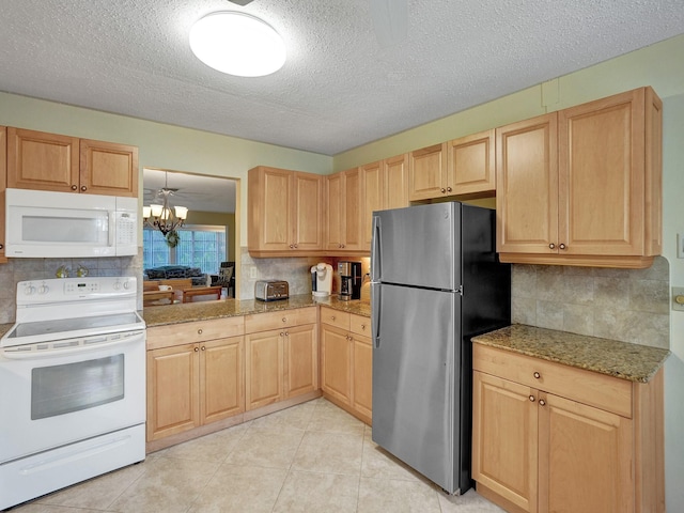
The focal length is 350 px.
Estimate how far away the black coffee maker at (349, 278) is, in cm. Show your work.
Endpoints: (349, 261), (349, 299)
True span ≈ 37.9 cm
Apparent span = 299 - 261 = 38 px
Distance from the camera = focal length * true span / apparent span = 350 * 37.9 / 38 = 349.1 cm
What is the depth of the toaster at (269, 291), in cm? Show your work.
Endpoints: (254, 290), (289, 290)
True span ≈ 33.2 cm
Apparent span = 289 - 254 = 35 px
Distance from the camera = focal length * true span / apparent span = 350 * 33.2 / 35 = 332.0 cm
